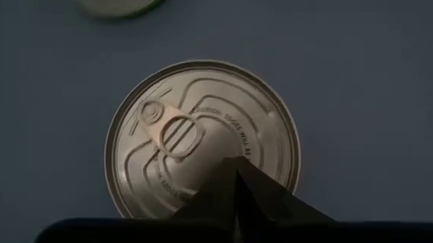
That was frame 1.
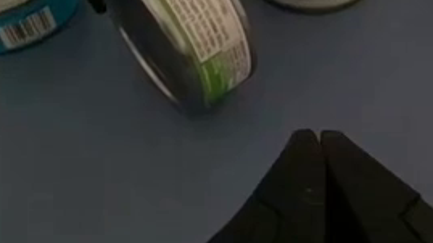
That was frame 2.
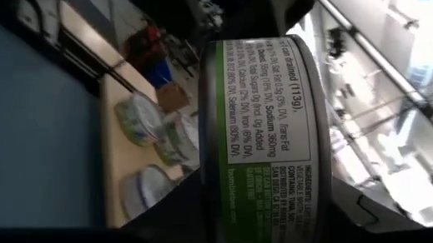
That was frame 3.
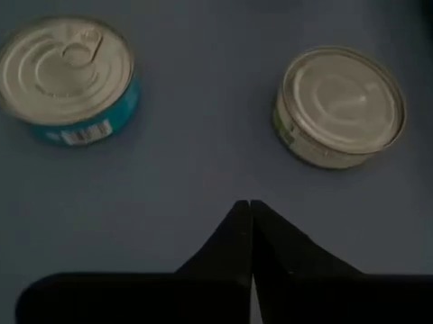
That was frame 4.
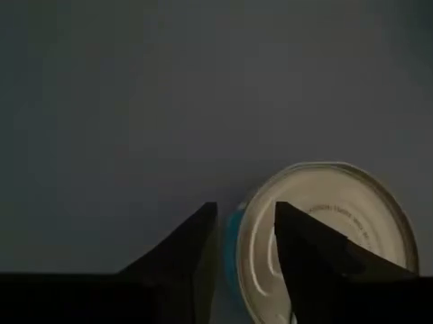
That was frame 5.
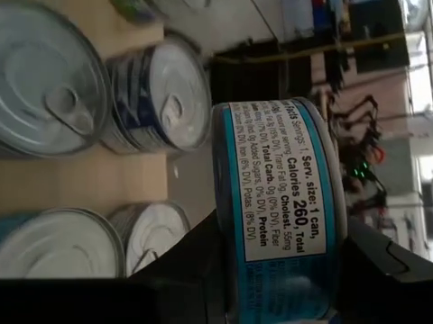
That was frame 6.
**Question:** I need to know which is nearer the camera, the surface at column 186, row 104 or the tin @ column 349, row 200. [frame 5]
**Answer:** tin @ column 349, row 200

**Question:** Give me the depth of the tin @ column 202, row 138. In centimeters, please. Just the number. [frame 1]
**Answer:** 11.5

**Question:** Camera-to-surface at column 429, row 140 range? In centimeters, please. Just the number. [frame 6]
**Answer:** 353.7

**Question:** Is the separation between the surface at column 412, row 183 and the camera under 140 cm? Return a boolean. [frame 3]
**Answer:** False

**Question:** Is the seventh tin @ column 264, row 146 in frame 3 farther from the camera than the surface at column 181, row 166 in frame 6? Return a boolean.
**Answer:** False

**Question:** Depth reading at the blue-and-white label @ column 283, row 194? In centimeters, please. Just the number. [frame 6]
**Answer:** 7.7

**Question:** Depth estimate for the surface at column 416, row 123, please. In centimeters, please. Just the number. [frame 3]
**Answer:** 306.8

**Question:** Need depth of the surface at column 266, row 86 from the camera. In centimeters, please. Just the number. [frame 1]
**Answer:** 11.8

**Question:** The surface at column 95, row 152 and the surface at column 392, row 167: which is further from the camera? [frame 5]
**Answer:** surface at column 392, row 167

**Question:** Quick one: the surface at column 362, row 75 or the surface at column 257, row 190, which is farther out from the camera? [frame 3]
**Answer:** surface at column 362, row 75

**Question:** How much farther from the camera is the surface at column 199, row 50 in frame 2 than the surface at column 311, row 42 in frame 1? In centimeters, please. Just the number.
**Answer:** 8.1

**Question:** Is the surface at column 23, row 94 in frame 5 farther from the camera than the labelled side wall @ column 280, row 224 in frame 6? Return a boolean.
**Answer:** True

